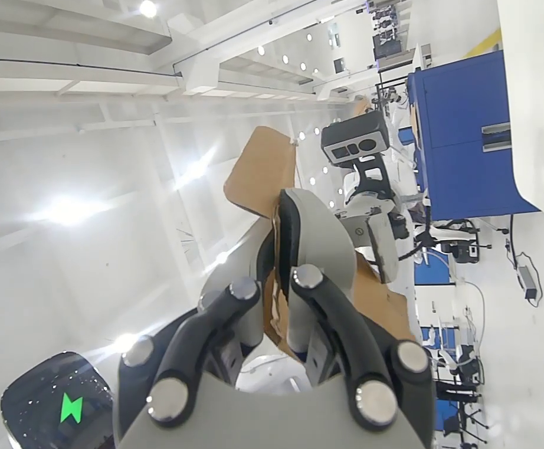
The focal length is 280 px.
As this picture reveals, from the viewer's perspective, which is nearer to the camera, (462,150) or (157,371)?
(157,371)

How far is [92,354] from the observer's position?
3.20 m

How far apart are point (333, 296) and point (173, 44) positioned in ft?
17.42

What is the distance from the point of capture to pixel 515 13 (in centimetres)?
43.7

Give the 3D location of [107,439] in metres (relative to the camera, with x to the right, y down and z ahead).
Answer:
(-0.261, 0.346, 0.442)

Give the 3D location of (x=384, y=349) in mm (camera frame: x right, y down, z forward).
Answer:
(30, 33, 76)

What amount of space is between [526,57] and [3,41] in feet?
13.48

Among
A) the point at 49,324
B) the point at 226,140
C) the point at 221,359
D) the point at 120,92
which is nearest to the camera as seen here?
the point at 221,359

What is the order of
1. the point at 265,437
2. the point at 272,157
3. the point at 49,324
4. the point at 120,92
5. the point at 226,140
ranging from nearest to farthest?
the point at 265,437 < the point at 272,157 < the point at 49,324 < the point at 120,92 < the point at 226,140

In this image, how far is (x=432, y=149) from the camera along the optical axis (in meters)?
1.10

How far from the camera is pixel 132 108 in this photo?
3913 mm

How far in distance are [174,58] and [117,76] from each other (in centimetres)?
132.3

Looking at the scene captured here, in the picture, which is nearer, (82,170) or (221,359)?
(221,359)

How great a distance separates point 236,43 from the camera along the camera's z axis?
4.40 m

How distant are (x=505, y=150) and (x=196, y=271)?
4.10m

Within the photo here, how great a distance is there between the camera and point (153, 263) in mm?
3921

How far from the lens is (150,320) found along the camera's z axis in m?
3.79

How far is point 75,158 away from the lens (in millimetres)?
3243

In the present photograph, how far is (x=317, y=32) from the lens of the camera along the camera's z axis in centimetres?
697.2

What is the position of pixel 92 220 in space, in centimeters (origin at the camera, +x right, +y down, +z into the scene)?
(-214.0, -4.6, 335.2)

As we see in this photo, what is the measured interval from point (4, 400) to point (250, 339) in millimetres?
610

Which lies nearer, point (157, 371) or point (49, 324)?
point (157, 371)

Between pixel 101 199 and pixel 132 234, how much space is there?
1.952 feet
